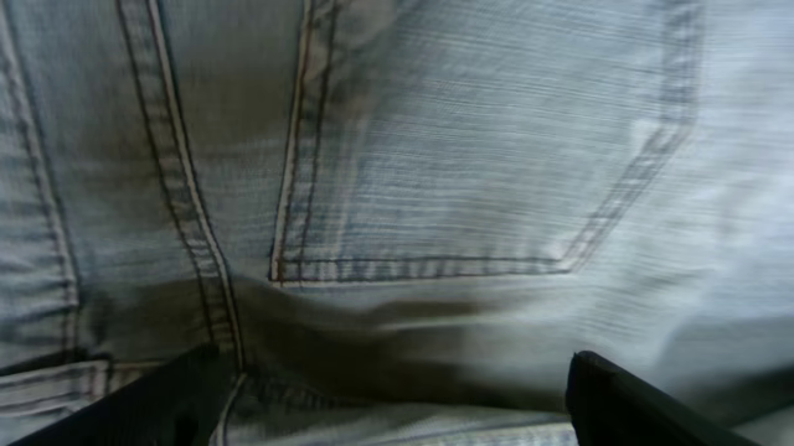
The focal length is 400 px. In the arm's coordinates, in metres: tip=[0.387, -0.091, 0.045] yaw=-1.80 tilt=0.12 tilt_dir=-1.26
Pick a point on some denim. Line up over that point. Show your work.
Denim: at (412, 196)
Where the gripper would land: (380, 264)
Error right in the image: about 0.011 m
Error up in the image: about 0.025 m
Image right, in the arm's axes = (cos(yaw), sin(yaw)) = (cos(-1.80), sin(-1.80)) = (-0.227, -0.974)
Image up, in the arm's axes = (-sin(yaw), cos(yaw)) = (0.974, -0.227)
Move = error right * image right + error up * image up = 0.011 * (-0.227, -0.974) + 0.025 * (0.974, -0.227) = (0.022, -0.016) m
New position = tip + move = (0.387, -0.091) + (0.022, -0.016) = (0.409, -0.107) m
Length of the move = sqrt(0.022^2 + (-0.016)^2) = 0.027 m
Lined up before the move (within 0.02 m)? 0.027 >= 0.02, so no
